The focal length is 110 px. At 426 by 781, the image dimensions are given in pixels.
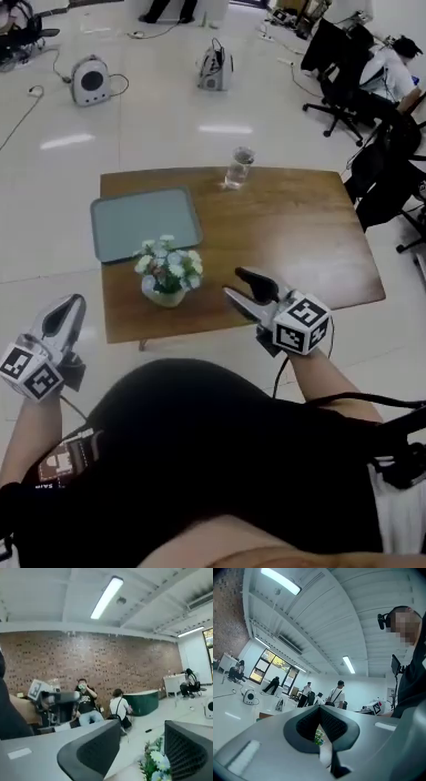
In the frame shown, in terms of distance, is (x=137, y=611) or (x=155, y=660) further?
(x=155, y=660)

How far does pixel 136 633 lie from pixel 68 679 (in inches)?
109.43

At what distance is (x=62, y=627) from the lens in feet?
9.00

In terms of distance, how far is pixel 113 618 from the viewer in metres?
3.19

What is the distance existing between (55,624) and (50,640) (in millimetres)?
445

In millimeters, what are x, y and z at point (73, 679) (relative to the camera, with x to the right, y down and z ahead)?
(-798, 132, 2731)

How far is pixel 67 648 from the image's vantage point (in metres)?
2.75

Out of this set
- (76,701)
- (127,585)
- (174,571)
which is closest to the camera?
(76,701)

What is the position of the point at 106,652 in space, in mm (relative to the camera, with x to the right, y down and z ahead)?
(-3, -632, 3155)

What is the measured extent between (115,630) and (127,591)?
1.43m

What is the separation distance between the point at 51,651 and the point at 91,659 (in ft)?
3.32

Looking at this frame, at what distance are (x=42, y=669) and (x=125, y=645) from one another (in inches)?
96.47

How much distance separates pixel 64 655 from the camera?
8.896 ft

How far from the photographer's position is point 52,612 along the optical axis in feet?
8.33

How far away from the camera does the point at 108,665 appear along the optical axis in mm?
3144

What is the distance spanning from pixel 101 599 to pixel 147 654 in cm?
270.3

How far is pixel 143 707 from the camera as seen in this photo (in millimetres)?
2670

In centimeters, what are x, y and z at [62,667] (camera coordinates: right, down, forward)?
(-106.4, -15.4, 266.6)

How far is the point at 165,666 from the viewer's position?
4104 mm

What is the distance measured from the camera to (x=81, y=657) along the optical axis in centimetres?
285.6

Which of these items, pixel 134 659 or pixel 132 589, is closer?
pixel 132 589

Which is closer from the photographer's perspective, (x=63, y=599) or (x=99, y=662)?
(x=63, y=599)

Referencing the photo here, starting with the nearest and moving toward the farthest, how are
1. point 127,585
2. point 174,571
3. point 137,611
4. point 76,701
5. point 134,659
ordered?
1. point 76,701
2. point 174,571
3. point 127,585
4. point 137,611
5. point 134,659
